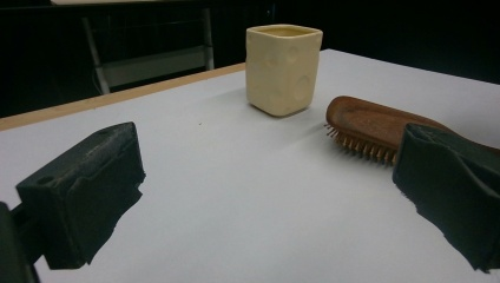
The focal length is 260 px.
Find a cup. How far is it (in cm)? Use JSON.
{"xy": [284, 67], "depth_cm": 31.9}
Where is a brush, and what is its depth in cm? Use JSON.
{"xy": [377, 126], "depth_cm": 25.8}
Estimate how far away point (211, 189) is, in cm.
24.3
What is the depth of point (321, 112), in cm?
38.4
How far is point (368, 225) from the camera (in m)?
0.209
